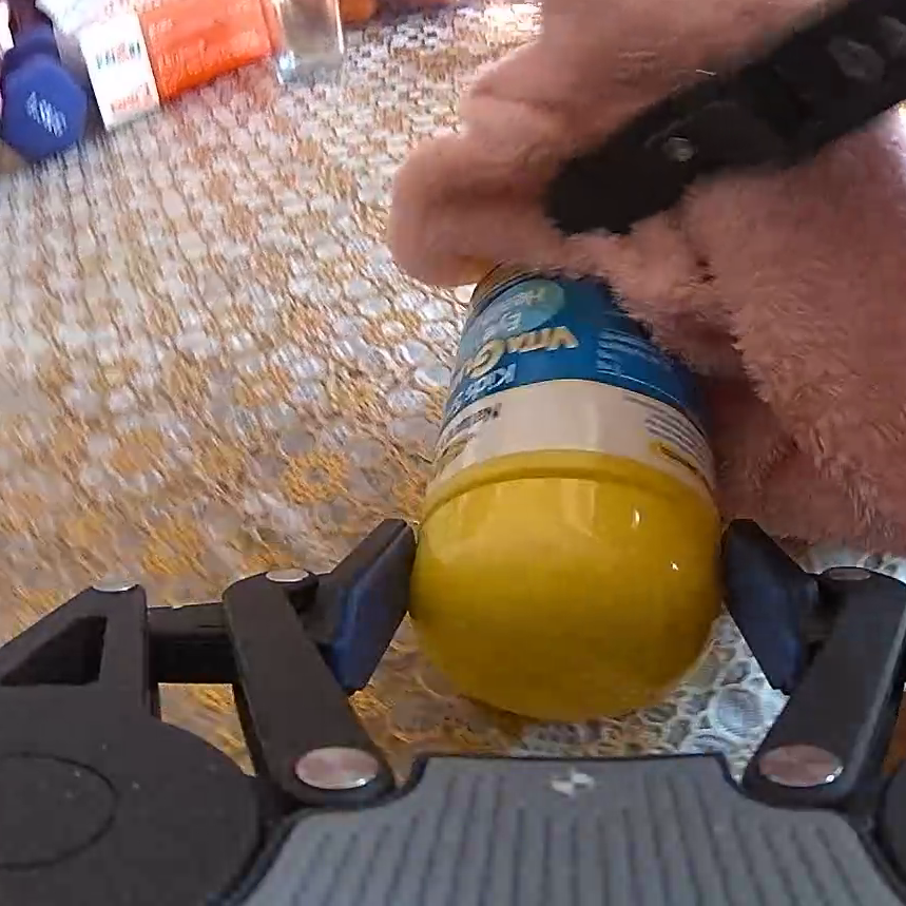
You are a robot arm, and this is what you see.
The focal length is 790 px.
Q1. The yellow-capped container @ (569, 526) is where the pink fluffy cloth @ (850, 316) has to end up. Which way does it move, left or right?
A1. left

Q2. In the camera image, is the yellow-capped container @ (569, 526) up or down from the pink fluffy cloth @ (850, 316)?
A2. down

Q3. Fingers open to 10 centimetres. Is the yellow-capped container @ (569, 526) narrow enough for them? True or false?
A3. true

